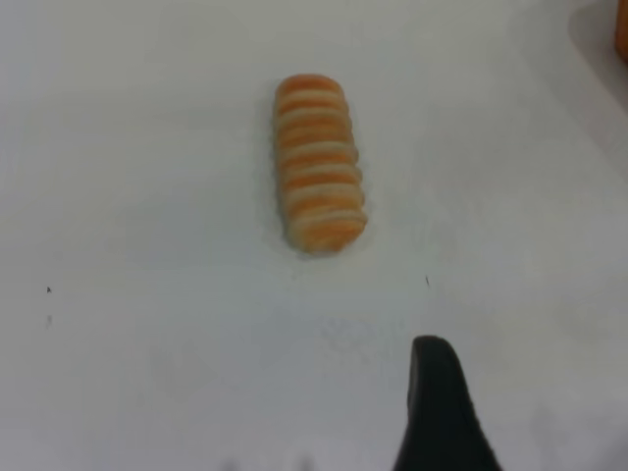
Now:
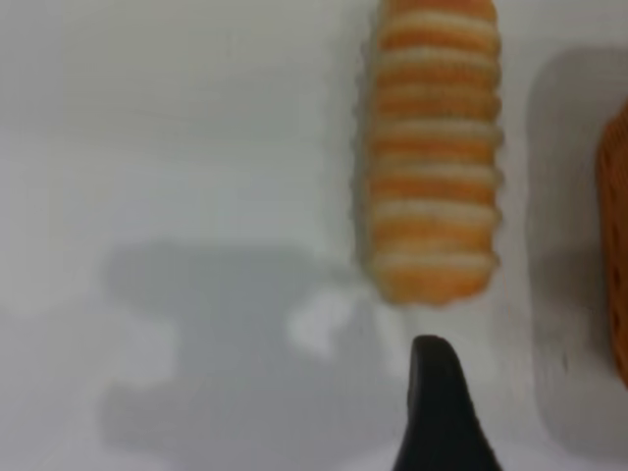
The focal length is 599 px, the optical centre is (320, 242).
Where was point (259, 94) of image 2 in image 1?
[210, 152]
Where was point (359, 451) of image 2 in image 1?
[303, 349]
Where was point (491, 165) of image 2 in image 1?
[351, 165]
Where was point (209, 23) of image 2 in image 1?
[175, 118]
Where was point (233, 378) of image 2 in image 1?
[215, 314]
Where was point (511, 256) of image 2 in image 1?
[381, 224]
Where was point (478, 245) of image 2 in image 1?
[352, 206]
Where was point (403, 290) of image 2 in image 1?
[311, 240]
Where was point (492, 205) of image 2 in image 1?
[356, 186]
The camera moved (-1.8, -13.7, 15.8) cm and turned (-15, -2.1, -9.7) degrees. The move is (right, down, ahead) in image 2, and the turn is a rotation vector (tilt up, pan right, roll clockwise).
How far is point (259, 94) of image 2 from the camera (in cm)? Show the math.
Same point in image 1: (210, 152)
Lens distortion: small
Without the rotation = (210, 152) rotated by (15, 2.1, 9.7) degrees = (256, -35)
Shift in y = -35 - 94 = -129 px
Pixels from centre = -35 - 242 = -277 px
Depth = (focal length × move down - pixels from centre × move ahead) / shift = (599 × (-13.7) - (-277) × 15.8) / (-129) = (-8206.3 - (-4376.6)) / (-129) = -3829.7 / (-129) = 29.7 cm
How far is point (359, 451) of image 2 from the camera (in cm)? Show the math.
Same point in image 1: (303, 349)
Lens distortion: small
Without the rotation = (303, 349) rotated by (15, 2.1, 9.7) degrees = (321, 189)
Shift in y = 189 - 451 = -262 px
Pixels from centre = 189 - 242 = -53 px
Depth = (focal length × move down - pixels from centre × move ahead) / shift = (599 × (-13.7) - (-53) × 15.8) / (-262) = (-8206.3 - (-837.4)) / (-262) = -7368.9 / (-262) = 28.1 cm
